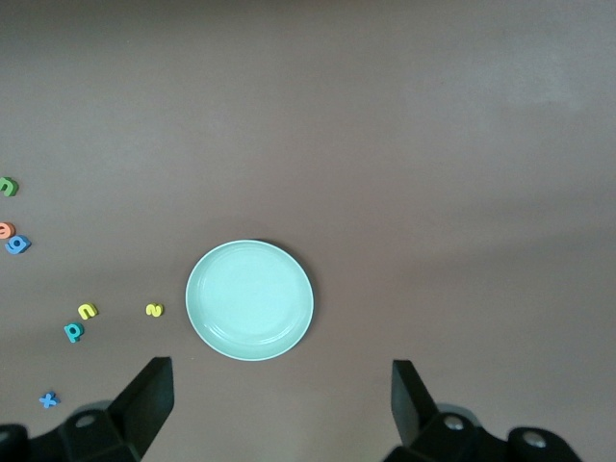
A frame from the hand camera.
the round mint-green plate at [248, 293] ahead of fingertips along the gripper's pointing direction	42.1 centimeters
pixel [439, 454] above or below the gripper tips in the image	below
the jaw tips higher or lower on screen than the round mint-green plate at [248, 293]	lower
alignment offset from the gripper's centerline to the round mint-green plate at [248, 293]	left 8.3 centimeters and down 8.6 centimeters
